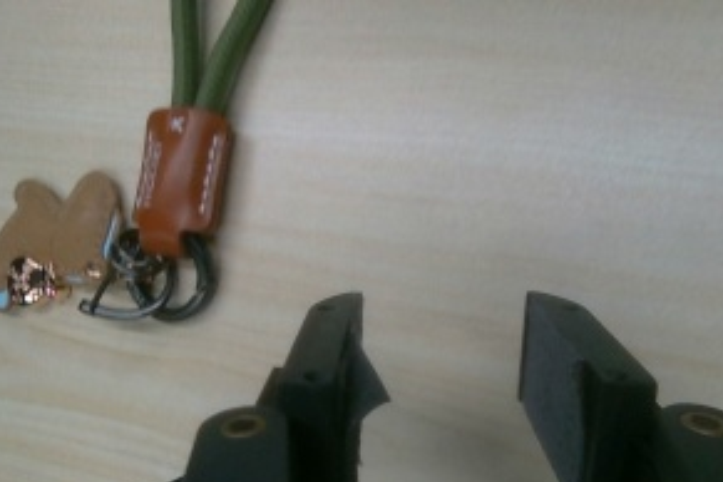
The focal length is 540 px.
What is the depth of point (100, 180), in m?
0.17
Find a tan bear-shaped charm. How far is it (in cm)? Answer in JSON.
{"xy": [45, 254], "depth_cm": 17.1}
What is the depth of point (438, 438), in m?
0.14
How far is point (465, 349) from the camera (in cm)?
14.2
